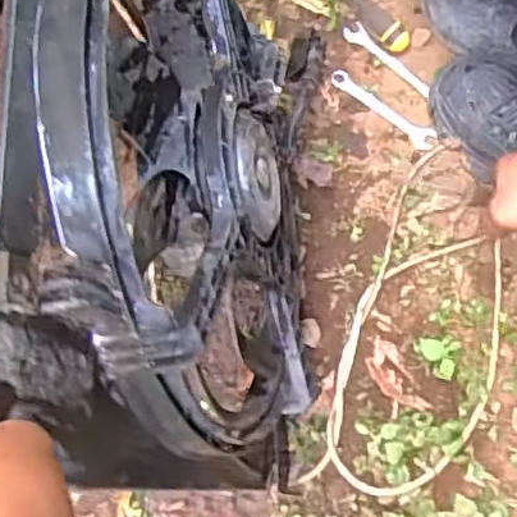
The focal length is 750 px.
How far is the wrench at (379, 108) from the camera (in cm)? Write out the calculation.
Opposite edges: (330, 78), (433, 145)
True span across the view ≈ 14.0 cm
Apparent span = √((433 − 330)² + (145 − 78)²) = 123 px
Depth = focal length × true span / apparent span = 750 × 14.0 / 123 = 85.4 cm
